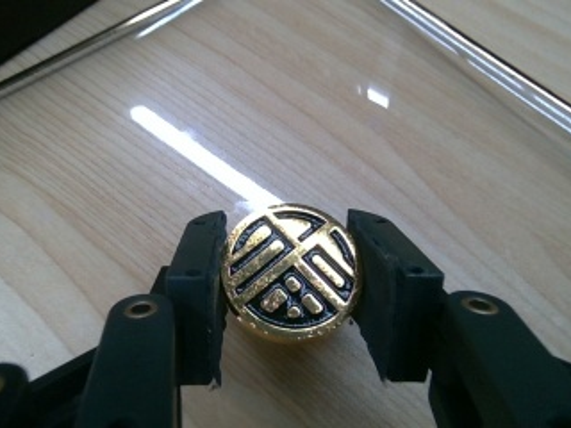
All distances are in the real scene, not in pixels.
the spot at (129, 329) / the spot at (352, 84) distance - 13.2 cm
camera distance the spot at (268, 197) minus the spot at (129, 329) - 7.4 cm
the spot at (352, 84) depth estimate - 15.9 cm
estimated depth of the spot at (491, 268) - 13.4 cm
